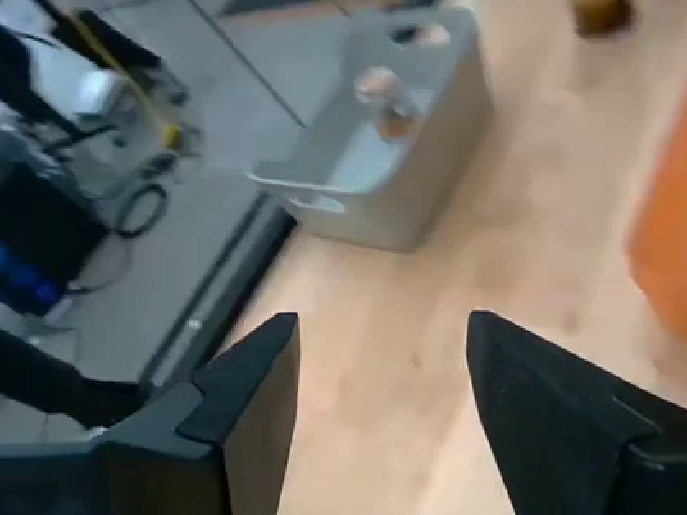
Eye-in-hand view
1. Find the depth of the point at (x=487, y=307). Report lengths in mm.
354 millimeters
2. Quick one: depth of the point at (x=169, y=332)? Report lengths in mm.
1800 millimeters
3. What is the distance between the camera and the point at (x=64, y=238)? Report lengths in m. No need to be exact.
2.23 meters
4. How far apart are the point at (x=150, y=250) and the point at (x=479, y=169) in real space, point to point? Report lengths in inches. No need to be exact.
76 inches
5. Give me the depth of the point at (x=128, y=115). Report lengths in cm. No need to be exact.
299 centimeters
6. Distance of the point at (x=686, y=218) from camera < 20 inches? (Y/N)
Y
